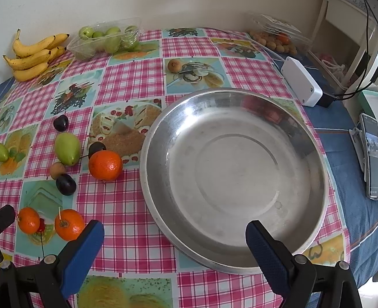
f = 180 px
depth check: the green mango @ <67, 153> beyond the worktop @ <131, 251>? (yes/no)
yes
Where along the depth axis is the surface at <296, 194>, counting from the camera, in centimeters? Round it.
about 20 cm
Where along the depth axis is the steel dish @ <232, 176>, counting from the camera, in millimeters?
about 211 mm
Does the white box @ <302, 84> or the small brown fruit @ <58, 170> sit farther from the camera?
the white box
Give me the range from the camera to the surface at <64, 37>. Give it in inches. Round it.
about 14 in
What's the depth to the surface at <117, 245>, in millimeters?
about 164 mm
